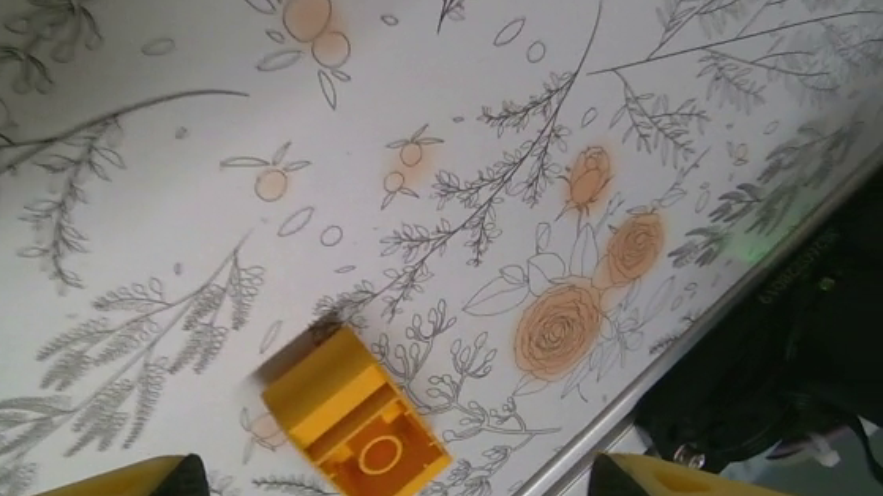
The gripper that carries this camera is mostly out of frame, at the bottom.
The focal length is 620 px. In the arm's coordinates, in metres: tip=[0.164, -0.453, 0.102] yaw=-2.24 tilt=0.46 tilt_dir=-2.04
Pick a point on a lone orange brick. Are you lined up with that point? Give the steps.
Lone orange brick: at (354, 424)
Spot straight below the gripper: (252, 283)
Error right in the image ≈ 0.018 m
Error up in the image ≈ -0.038 m
Image right, in the arm's axes = (cos(yaw), sin(yaw)) = (cos(-2.24), sin(-2.24)) = (-0.620, -0.784)
Image up, in the arm's axes = (-sin(yaw), cos(yaw)) = (0.784, -0.620)
Move = error right × image right + error up × image up = 0.018 × (-0.620, -0.784) + (-0.038) × (0.784, -0.620) = (-0.041, 0.009) m
Goal = tip + move = (0.164, -0.453) + (-0.041, 0.009) = (0.123, -0.444) m
Distance to move = √((-0.041)² + 0.009²) = 0.042 m
Lined up (within 0.02 m)? 0.042 ≥ 0.02, so no
